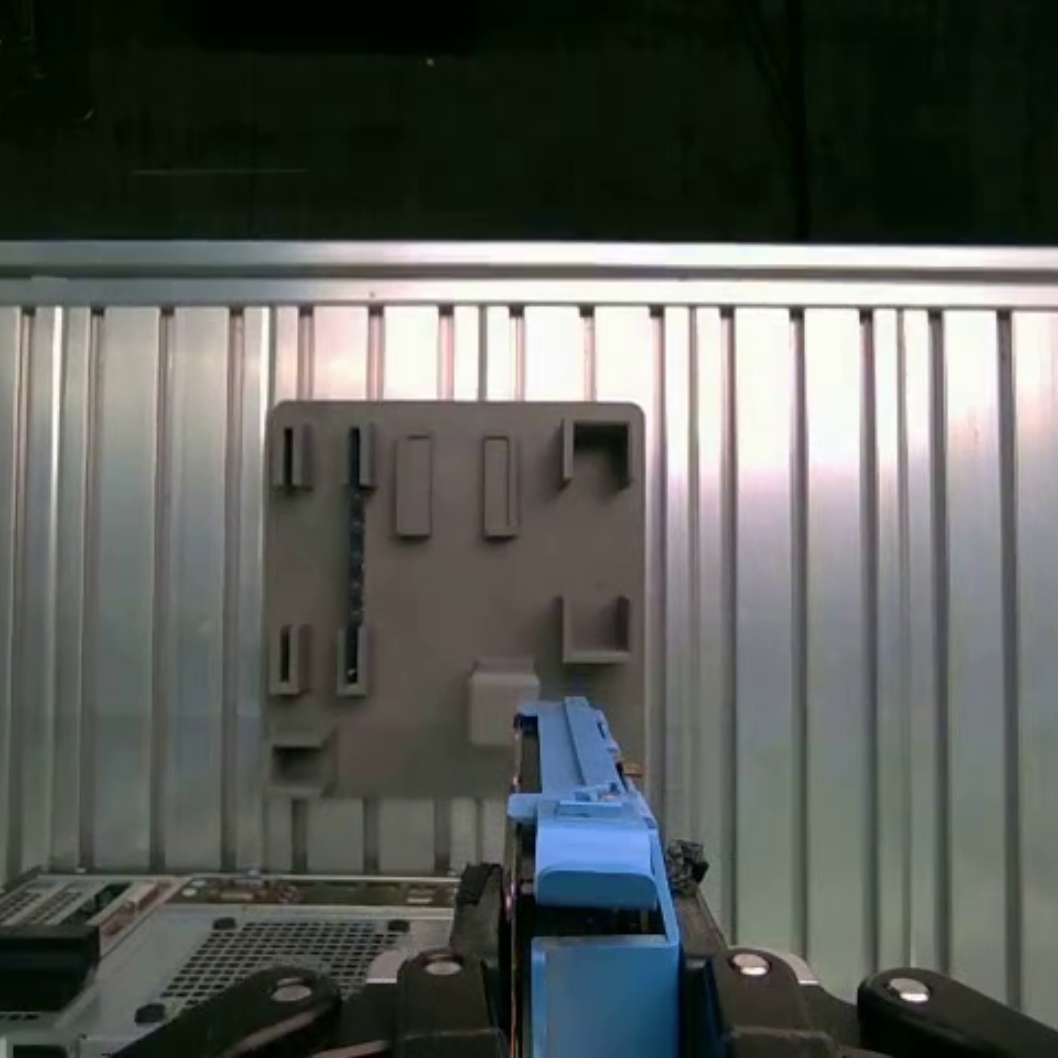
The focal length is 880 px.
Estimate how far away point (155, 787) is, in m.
0.480
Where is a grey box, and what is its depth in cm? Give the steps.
Pixel: (503, 571)
Edges: (455, 404), (455, 796)
Size in the image = 796 - 404 = 392 px
Physical size ≈ 21.5 cm
Depth = focal length × physical size / size in the image = 880 × 21.5 / 392 = 48.3 cm
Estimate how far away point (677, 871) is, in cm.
14.7
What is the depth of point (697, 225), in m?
1.302
